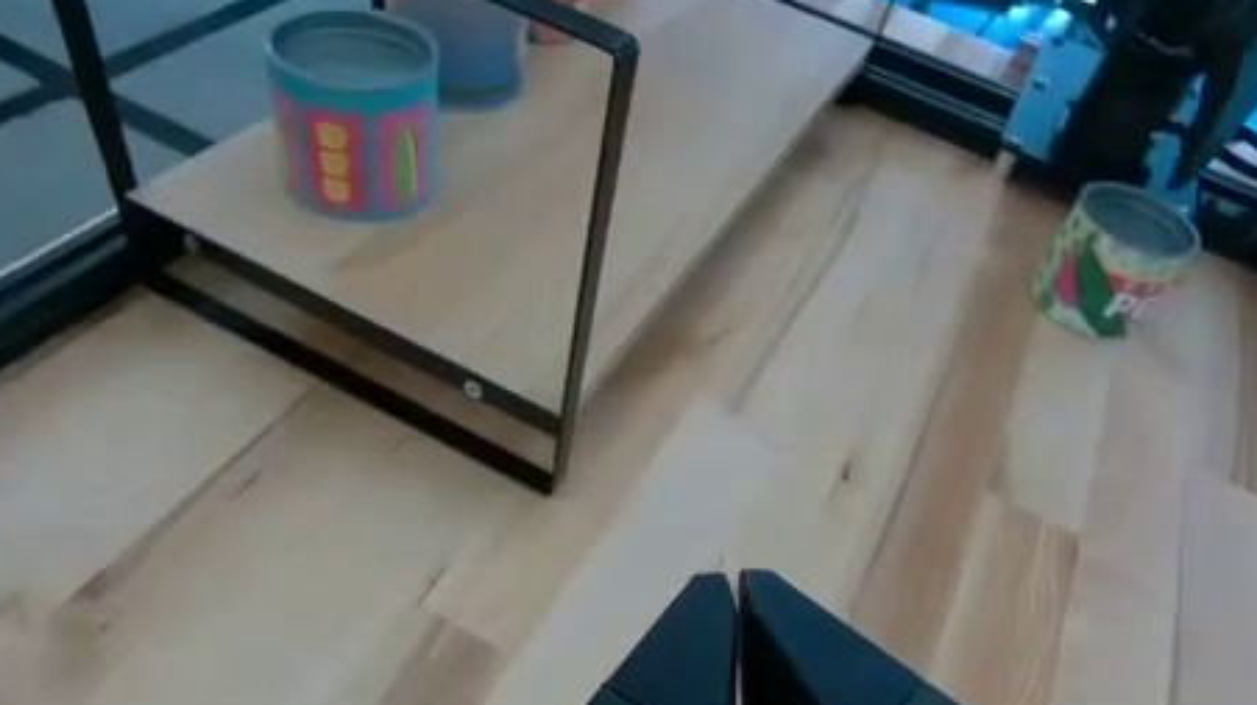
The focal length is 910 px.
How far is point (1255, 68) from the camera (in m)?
0.429
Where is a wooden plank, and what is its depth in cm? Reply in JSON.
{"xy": [458, 277], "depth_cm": 35.5}
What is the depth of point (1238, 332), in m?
0.523
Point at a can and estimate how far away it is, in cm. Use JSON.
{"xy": [1121, 254], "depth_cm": 45.6}
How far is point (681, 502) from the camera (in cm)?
36.2
